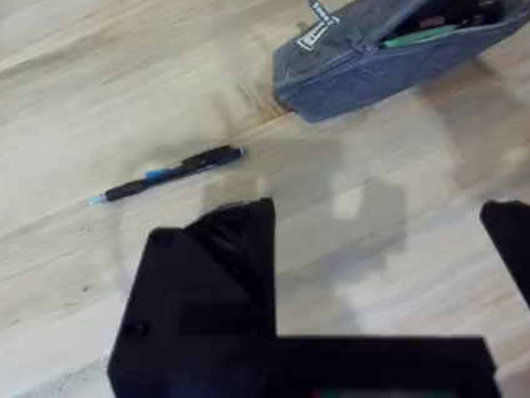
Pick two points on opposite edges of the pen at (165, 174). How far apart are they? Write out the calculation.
Actual size ≈ 14.5 cm
Edge pixels: (93, 199), (243, 149)
Size in the image = √((243 - 93)² + (199 - 149)²) = 158 px
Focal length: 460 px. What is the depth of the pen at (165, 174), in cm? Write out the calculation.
Distance from the camera = focal length · actual size / size in the image = 460 · 14.5 / 158 = 42.2 cm
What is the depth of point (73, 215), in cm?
41.8
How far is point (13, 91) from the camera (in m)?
0.415
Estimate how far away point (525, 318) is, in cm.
45.1
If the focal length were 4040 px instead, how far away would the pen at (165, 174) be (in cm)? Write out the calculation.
Distance from the camera = focal length · actual size / size in the image = 4040 · 14.5 / 158 = 370.8 cm
